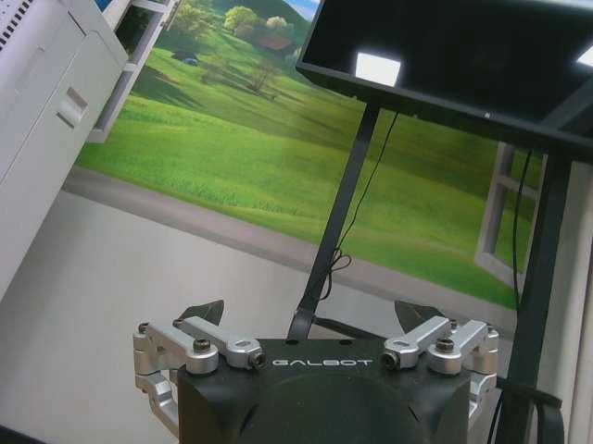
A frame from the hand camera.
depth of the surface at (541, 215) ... 935 mm
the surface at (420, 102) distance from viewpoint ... 878 mm
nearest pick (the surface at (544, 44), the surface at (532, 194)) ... the surface at (544, 44)
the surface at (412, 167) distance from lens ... 1097 mm
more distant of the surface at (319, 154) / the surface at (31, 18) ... the surface at (319, 154)
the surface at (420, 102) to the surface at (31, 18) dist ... 829 mm
